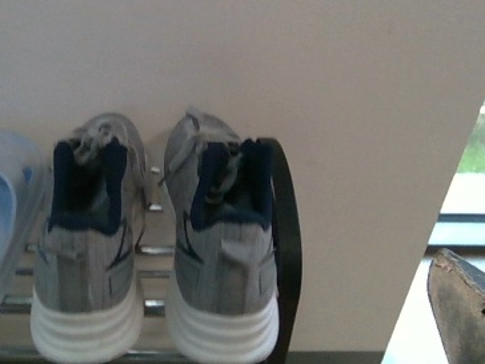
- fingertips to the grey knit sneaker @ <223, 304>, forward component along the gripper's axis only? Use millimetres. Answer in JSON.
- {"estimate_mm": 167}
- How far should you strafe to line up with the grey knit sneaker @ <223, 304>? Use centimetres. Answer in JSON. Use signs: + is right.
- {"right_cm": 2.8}
